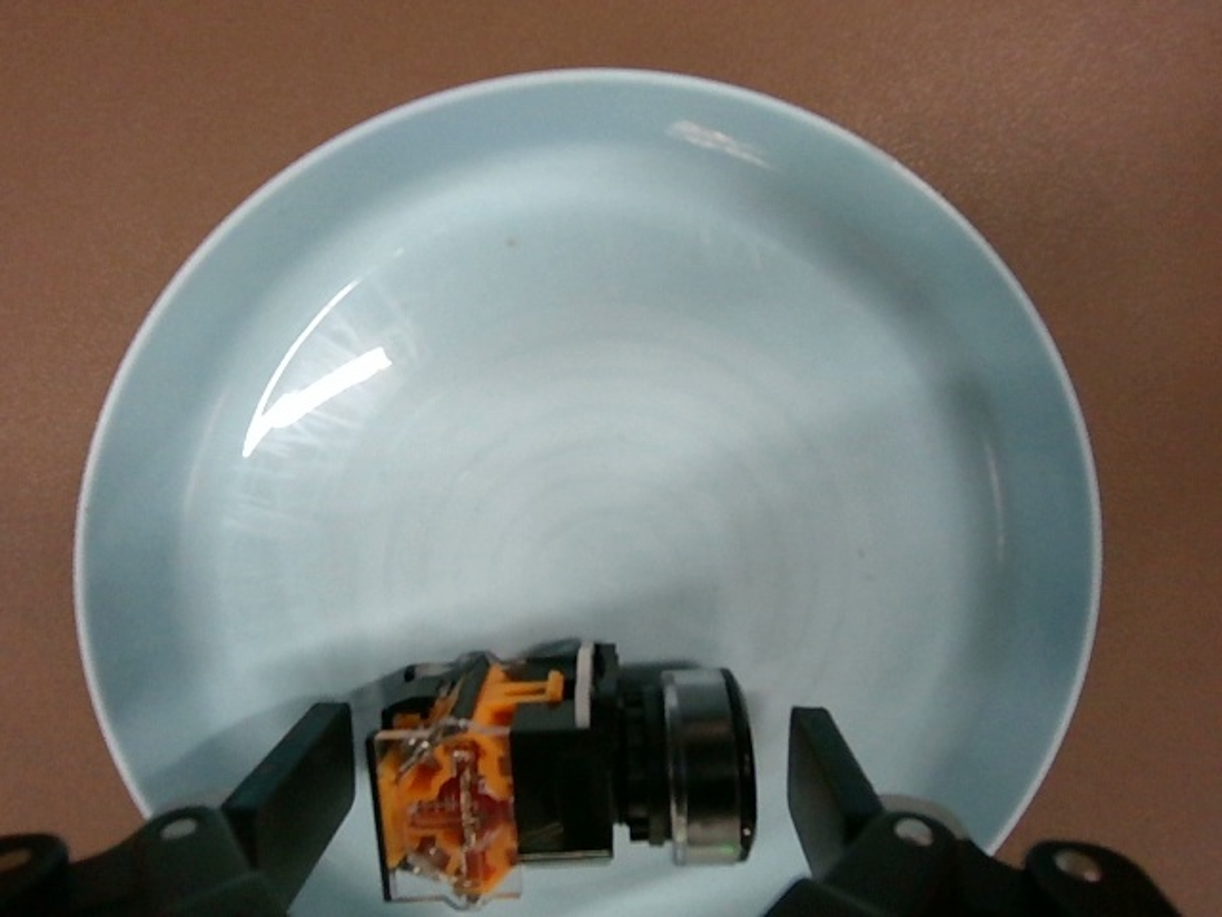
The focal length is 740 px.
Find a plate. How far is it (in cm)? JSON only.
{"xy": [631, 362], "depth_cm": 14.3}
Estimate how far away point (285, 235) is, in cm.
12.6
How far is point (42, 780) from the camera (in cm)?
15.4
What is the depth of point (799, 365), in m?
0.145
